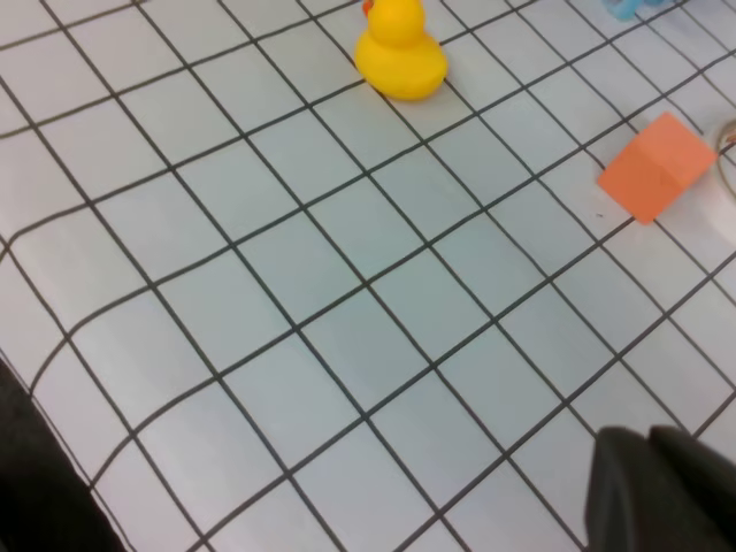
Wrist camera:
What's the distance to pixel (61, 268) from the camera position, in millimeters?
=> 288 millimeters from the camera.
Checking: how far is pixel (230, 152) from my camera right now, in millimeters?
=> About 333 millimeters from the camera.
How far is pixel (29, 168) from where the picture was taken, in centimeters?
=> It's about 30.4 centimeters away.
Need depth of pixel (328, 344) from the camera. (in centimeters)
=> The depth is 30.0 centimeters.
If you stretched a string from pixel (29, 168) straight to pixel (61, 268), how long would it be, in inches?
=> Estimated: 2.0 inches.
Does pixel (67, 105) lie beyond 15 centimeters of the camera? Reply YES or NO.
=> YES
